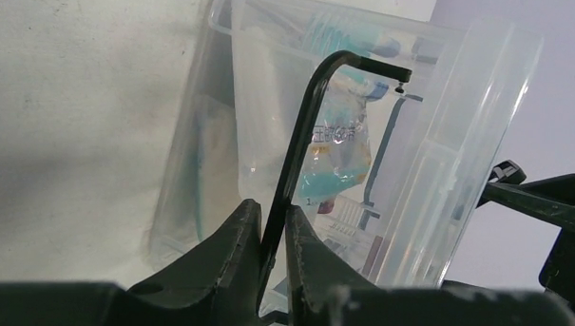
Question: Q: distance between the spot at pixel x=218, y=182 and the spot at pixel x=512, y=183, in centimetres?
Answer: 15.1 centimetres

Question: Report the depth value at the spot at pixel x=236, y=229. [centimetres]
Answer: 11.1 centimetres

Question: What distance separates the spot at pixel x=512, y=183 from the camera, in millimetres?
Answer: 198 millimetres

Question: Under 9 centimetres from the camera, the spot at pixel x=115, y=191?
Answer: Nope

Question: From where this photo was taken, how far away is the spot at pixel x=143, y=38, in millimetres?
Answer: 158 millimetres

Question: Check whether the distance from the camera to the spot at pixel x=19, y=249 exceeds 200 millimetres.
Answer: Nope

